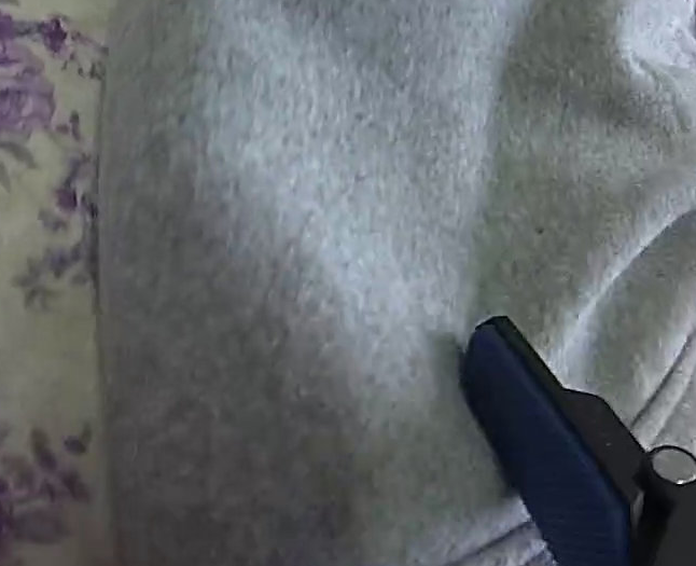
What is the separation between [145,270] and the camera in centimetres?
10.5

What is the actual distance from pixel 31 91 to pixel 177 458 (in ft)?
0.309

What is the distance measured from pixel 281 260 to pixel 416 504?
1.75 inches

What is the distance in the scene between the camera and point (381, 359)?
10.6 centimetres

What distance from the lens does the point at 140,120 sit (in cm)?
11.0

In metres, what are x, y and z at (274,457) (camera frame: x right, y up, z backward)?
(-0.010, -0.027, -0.098)

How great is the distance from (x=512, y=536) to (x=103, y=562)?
2.71 inches

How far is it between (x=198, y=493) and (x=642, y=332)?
0.093 m

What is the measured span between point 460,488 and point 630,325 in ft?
0.179

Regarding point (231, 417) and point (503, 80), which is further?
point (503, 80)

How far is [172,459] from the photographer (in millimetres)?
99

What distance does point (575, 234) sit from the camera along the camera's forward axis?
12.9 centimetres

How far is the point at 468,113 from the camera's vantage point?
131 mm

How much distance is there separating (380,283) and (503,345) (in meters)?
0.024

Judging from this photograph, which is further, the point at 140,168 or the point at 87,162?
the point at 87,162

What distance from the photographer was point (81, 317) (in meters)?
0.122

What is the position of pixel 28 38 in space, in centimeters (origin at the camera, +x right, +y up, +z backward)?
(-7.9, 6.0, -14.3)

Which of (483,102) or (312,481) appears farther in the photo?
(483,102)

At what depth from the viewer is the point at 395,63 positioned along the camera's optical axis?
12.6 centimetres

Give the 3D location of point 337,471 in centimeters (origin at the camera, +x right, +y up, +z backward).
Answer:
(-0.1, -2.9, -9.8)

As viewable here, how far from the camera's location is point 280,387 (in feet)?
0.326
